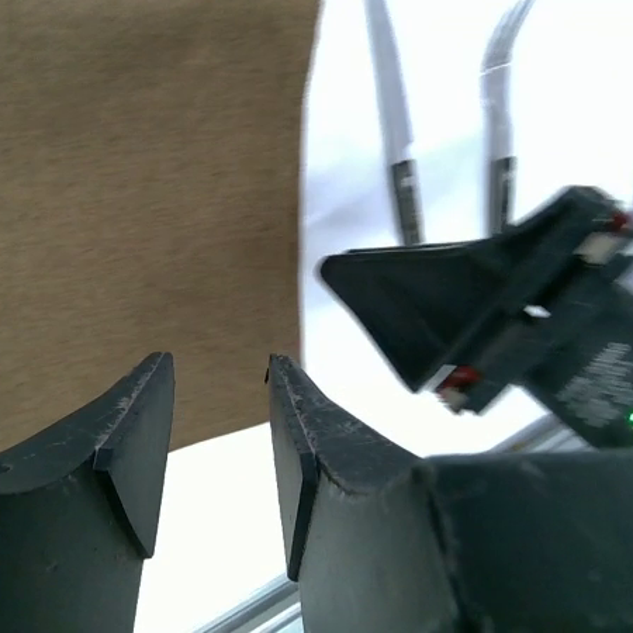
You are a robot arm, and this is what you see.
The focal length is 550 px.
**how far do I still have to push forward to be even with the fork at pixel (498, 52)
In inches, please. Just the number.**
10.4

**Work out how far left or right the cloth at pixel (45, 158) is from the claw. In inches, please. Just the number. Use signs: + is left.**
+3.1

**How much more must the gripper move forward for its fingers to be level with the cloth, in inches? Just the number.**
4.7

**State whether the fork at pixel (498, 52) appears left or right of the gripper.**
right

